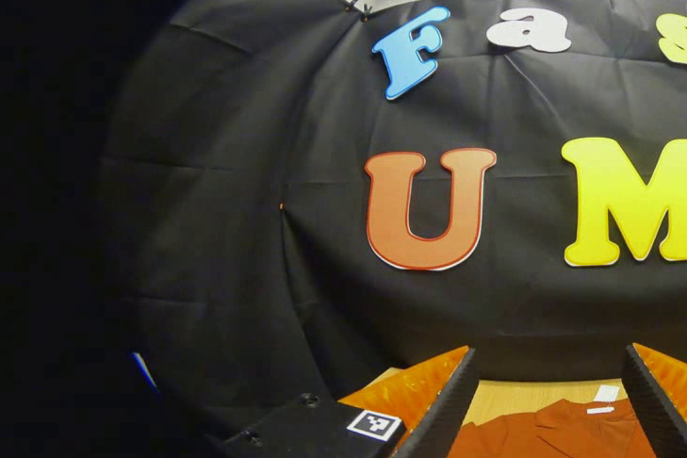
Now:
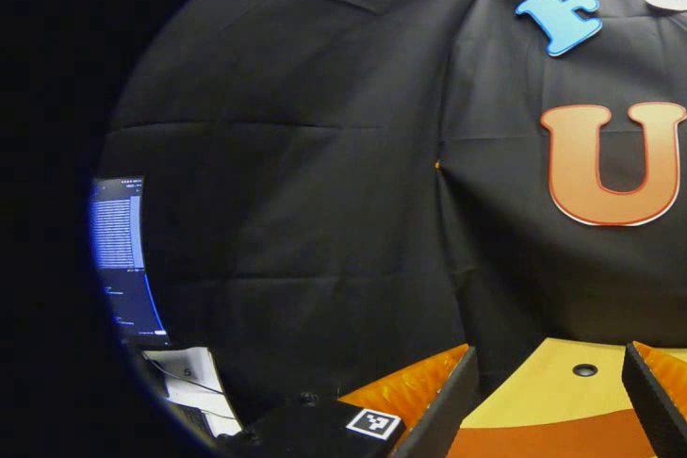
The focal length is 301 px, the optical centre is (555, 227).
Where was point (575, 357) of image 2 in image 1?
hidden
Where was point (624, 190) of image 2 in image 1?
[430, 237]
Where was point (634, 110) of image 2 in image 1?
[446, 157]
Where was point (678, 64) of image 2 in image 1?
[499, 106]
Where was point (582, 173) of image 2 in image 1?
[394, 220]
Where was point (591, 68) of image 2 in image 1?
[418, 112]
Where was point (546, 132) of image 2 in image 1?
[368, 178]
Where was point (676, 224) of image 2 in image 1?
[480, 269]
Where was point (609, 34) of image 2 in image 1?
[441, 76]
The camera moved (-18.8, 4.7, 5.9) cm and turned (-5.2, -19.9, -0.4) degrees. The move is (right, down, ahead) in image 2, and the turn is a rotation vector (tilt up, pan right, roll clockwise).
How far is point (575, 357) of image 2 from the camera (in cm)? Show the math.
Match in image 1: hidden, so can't triangulate
Depth ≈ 62.1 cm
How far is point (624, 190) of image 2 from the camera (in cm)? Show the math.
Match in image 1: (430, 237)
Lens distortion: too large to triangulate
Depth ≈ 60.1 cm
